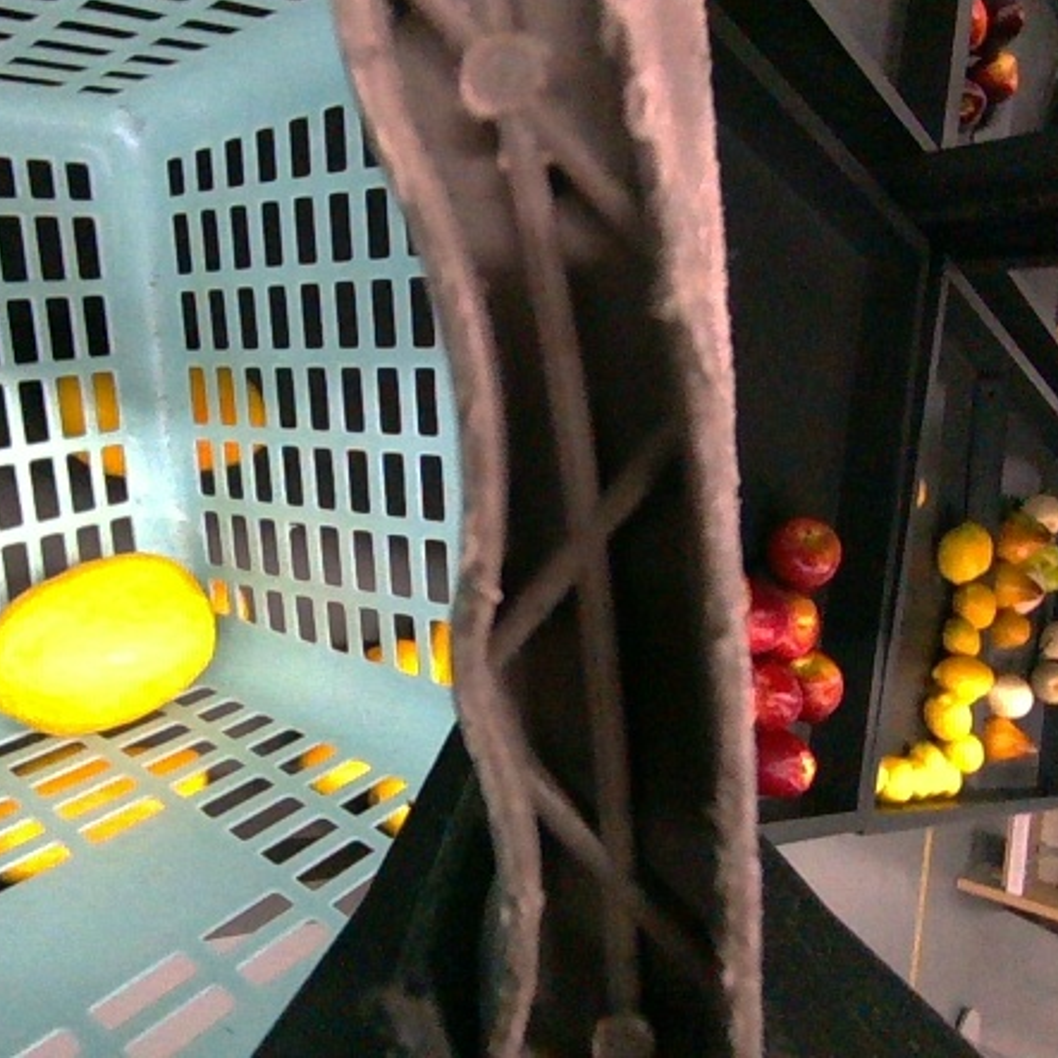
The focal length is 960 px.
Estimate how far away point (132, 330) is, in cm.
33.4
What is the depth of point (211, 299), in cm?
32.2
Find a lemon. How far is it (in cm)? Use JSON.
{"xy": [96, 641], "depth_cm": 30.7}
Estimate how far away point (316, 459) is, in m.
0.309
